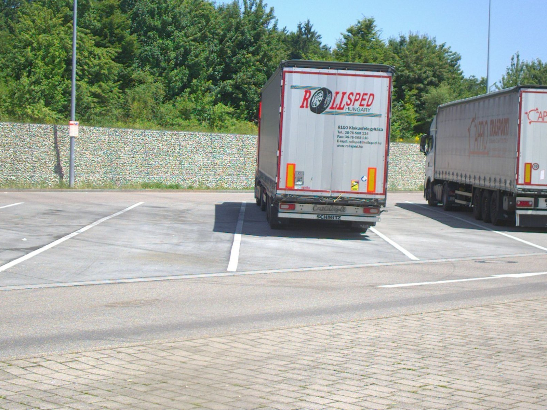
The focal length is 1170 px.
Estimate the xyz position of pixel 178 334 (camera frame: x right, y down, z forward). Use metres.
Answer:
(-0.89, 1.21, 11.00)

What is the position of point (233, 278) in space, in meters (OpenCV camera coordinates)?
(-0.61, 1.10, 17.69)

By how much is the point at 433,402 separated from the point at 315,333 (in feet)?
9.07

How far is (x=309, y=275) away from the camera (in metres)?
18.6

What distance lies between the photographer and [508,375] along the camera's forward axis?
8.65 metres

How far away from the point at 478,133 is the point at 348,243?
1464cm

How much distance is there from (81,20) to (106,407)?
49.6 m

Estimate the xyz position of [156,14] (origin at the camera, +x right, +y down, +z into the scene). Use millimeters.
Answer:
(-5659, -9169, 56551)

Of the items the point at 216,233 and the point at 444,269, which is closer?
the point at 444,269

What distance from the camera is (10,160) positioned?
46.3 metres

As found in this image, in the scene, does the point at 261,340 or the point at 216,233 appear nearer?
the point at 261,340

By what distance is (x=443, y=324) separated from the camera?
36.9 feet

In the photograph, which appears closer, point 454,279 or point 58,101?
point 454,279

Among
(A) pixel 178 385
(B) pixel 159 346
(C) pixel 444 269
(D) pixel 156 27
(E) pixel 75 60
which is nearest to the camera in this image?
(A) pixel 178 385

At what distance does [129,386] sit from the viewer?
7616 mm

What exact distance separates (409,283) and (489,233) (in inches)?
556

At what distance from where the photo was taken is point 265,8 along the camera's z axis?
203ft

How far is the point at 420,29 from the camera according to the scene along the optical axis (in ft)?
241

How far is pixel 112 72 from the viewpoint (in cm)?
5293

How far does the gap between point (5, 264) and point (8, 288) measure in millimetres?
2801

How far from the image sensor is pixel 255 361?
29.1ft

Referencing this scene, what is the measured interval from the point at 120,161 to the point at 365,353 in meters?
41.6

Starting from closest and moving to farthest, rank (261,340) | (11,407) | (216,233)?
(11,407), (261,340), (216,233)
